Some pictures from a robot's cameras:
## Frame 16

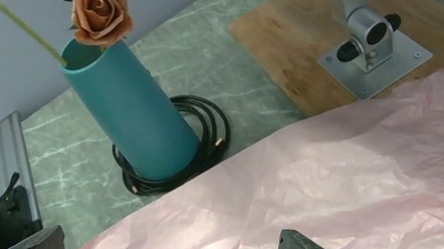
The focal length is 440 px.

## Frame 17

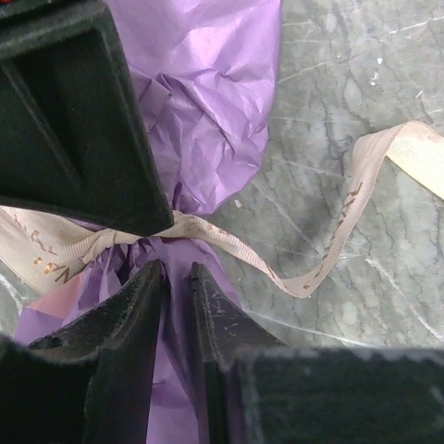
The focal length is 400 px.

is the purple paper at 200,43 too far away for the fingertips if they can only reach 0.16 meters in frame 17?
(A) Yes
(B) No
B
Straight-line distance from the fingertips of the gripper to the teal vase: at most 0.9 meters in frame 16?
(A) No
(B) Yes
B
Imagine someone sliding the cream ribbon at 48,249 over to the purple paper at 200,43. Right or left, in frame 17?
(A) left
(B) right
B
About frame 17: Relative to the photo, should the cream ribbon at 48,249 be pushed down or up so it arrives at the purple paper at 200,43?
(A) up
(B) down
A
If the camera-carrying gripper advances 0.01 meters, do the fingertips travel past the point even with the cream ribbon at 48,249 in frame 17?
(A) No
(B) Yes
A
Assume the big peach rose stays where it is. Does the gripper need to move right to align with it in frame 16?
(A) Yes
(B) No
B
